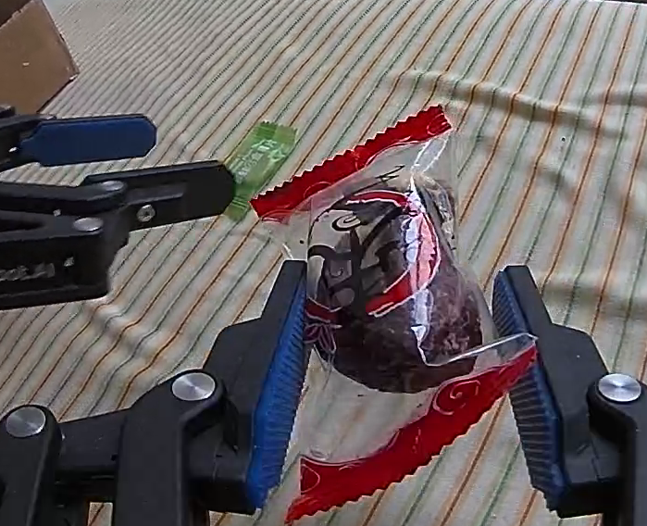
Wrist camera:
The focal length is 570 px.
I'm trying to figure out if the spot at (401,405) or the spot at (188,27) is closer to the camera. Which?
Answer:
the spot at (401,405)
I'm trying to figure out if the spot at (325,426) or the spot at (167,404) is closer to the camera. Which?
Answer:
the spot at (167,404)
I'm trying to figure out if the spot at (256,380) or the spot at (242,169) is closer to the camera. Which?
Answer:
the spot at (256,380)
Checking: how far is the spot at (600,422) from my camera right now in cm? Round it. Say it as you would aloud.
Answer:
eight centimetres
